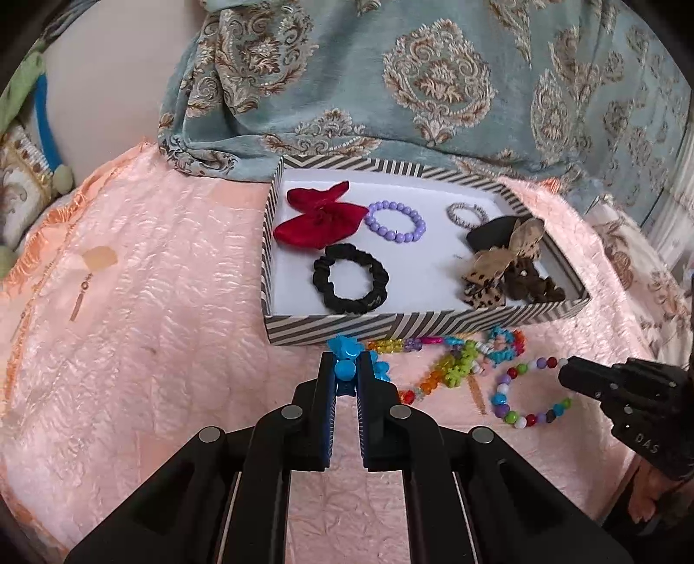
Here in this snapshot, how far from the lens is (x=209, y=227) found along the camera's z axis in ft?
0.77

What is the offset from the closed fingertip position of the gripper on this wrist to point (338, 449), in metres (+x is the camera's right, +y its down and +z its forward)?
(-0.005, 0.056, 0.004)

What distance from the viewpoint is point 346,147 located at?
35.8 centimetres

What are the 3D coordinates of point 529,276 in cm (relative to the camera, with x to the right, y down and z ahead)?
(18.7, -1.5, 22.6)

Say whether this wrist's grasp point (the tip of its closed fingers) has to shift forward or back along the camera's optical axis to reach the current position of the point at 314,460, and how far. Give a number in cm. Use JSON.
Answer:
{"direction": "back", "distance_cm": 6.8}

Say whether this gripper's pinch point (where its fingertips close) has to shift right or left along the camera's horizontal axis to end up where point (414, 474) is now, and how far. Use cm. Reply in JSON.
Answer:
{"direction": "right", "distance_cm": 1.6}

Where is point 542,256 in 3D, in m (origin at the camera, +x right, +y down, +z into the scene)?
(0.257, -0.046, 0.280)

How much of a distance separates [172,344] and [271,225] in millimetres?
124

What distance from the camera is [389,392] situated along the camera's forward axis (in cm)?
8.9

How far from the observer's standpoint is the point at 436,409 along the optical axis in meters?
0.16

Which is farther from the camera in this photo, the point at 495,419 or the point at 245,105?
the point at 245,105

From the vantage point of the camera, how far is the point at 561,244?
333mm

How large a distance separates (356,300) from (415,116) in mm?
351

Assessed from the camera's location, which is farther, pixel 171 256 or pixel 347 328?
pixel 171 256

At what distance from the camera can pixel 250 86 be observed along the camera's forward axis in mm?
301

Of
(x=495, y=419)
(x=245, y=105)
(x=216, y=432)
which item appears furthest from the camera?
(x=245, y=105)

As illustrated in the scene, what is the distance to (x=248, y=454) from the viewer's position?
5.7cm

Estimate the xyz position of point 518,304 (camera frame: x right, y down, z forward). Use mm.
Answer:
(171, 13, 226)

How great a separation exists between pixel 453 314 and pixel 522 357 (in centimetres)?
9.3

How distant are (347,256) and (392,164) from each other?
16.6 cm

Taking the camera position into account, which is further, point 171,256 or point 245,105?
point 245,105

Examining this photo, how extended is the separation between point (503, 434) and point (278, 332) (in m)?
0.17

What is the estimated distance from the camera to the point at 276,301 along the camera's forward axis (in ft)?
0.64

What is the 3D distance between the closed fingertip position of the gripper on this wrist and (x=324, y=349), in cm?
4.8

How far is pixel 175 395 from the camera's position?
133mm

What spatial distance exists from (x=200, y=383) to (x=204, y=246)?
5.07 inches

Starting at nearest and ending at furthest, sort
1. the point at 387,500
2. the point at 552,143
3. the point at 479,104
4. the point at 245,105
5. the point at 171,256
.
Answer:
the point at 387,500 < the point at 171,256 < the point at 245,105 < the point at 479,104 < the point at 552,143
